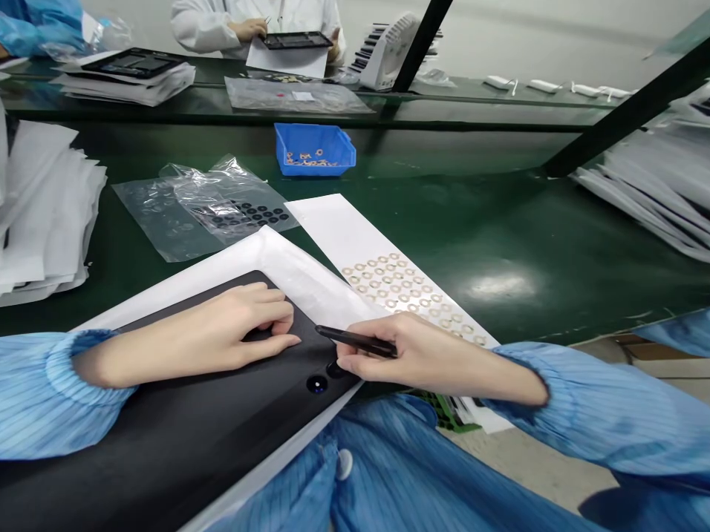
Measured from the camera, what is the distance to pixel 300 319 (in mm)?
200

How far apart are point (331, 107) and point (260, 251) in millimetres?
756

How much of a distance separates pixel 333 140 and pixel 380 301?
0.409m

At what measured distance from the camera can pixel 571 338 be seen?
0.326m

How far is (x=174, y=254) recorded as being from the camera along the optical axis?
0.721 ft

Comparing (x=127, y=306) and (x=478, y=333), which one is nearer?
(x=127, y=306)

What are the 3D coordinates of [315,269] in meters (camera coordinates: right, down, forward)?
(-0.041, 0.005, 0.231)

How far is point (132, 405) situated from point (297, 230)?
0.267 m

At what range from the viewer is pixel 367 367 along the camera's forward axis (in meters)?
0.161

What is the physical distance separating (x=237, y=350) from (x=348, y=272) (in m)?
0.174

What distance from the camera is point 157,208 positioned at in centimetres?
25.3

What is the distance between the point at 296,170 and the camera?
38.6cm

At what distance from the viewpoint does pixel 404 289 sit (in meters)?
0.296

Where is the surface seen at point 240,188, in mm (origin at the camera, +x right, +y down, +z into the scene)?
(-174, -158, 321)

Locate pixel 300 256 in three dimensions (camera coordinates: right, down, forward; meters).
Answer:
(-0.058, -0.013, 0.234)

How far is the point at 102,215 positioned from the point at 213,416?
0.322m

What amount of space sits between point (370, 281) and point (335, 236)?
0.091m

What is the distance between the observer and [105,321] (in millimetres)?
144

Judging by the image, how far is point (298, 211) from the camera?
32.5 cm
